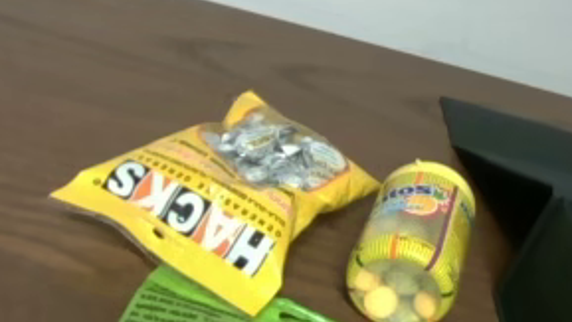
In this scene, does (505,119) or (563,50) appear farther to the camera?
(563,50)

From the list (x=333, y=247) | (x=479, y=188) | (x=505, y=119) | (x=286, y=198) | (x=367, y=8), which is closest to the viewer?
(x=286, y=198)

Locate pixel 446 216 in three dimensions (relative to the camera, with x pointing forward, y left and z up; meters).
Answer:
(0.325, -0.083, -0.029)

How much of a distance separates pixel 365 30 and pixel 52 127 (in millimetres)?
332

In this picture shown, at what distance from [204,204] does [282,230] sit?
4.0cm

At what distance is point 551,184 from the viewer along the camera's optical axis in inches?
13.30

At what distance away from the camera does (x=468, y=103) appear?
22.56 inches

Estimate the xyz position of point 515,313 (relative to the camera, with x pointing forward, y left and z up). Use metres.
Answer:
(0.342, -0.128, -0.085)

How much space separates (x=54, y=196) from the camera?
0.321m

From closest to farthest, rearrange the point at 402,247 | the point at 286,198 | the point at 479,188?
the point at 402,247 → the point at 286,198 → the point at 479,188

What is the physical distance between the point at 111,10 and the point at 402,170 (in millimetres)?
303

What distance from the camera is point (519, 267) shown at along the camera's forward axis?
0.350 m

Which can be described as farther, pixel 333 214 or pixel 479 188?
pixel 479 188

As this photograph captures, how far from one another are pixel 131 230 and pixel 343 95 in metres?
0.261

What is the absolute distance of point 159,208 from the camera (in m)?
0.325

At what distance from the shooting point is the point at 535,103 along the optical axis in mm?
615

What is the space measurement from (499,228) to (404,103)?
157 millimetres

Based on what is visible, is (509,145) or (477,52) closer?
(509,145)

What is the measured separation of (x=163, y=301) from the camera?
0.290 m

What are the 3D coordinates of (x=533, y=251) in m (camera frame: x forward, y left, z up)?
(0.338, -0.136, -0.050)

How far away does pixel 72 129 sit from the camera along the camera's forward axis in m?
0.407

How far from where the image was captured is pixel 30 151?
38.1cm

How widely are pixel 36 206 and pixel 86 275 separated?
54 millimetres
